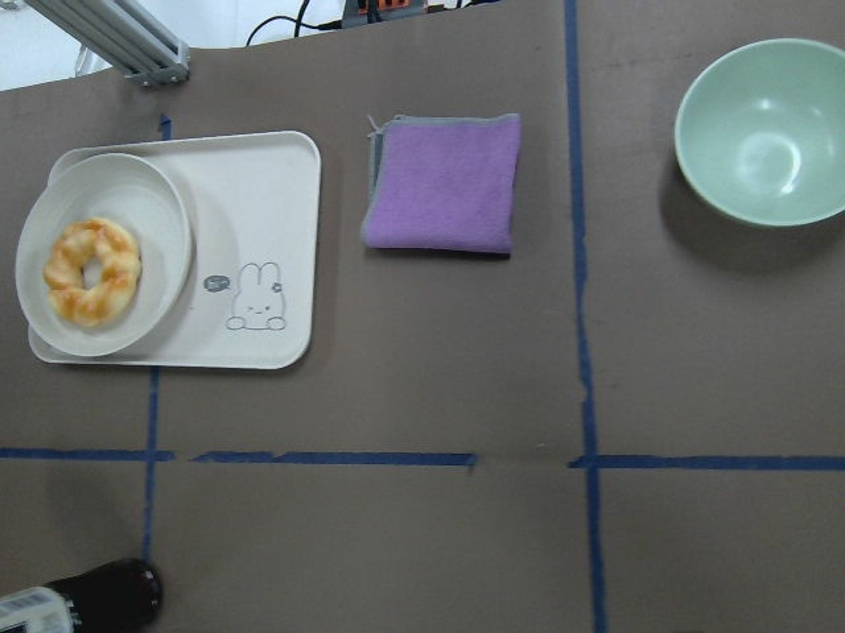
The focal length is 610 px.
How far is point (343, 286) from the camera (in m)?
0.54
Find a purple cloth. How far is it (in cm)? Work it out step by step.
Pixel: (444, 172)
Opposite edges: (375, 177), (512, 183)
Size in pixels = √((512 − 375)² + (183 − 177)²) = 137 px
Actual size ≈ 12.3 cm
Distance from the camera = focal length × actual size ÷ size in pixels = 610 × 12.3 ÷ 137 = 54.8 cm
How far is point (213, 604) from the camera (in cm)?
52.8
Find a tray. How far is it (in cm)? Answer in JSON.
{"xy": [247, 187], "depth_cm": 57.9}
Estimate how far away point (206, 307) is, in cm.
57.1
